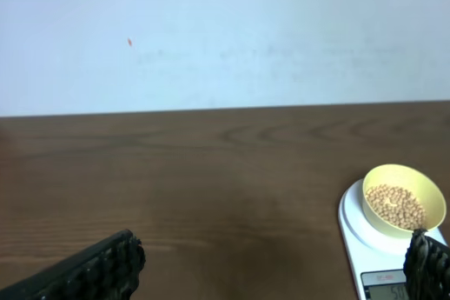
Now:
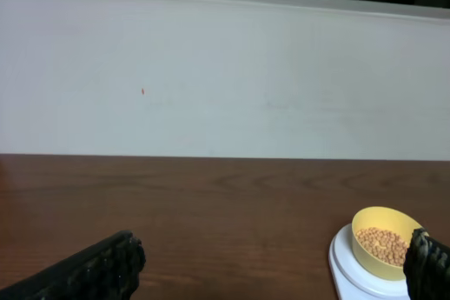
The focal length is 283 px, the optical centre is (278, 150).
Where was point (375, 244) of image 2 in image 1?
[386, 202]
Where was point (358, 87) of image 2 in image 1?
[372, 22]
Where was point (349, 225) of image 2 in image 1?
[360, 183]
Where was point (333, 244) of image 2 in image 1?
[343, 202]
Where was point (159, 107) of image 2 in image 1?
[150, 58]
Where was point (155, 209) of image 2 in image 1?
[161, 170]
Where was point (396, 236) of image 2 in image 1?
[407, 193]
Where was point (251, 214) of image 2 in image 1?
[258, 170]
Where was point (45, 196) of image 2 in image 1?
[49, 162]
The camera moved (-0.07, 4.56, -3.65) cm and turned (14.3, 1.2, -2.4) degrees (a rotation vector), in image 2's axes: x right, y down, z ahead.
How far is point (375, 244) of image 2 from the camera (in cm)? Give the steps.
In image 1: (386, 202)
Lens distortion: small
Corrected for the turn = (386, 202) rotated by (-14.3, -1.2, 2.4) degrees = (384, 284)
Shift in y = 284 − 244 = 40 px
Pixels from centre = 284 − 150 = 134 px
Depth = (focal length × move down − pixels from centre × move ahead) ÷ shift = (283 × 4.56 − 134 × (-3.65)) ÷ 40 = (1290.48 − (-489.1)) ÷ 40 = 1779.58 ÷ 40 = 44.5 cm
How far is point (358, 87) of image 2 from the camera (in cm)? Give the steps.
In image 1: (372, 22)
Lens distortion: small
Corrected for the turn = (372, 22) rotated by (-14.3, -1.2, 2.4) degrees = (362, 104)
Shift in y = 104 − 87 = 17 px
Pixels from centre = 104 − 150 = -46 px
Depth = (focal length × move down − pixels from centre × move ahead) ÷ shift = (283 × 4.56 − (-46) × (-3.65)) ÷ 17 = (1290.48 − 167.9) ÷ 17 = 1122.58 ÷ 17 = 66.0 cm
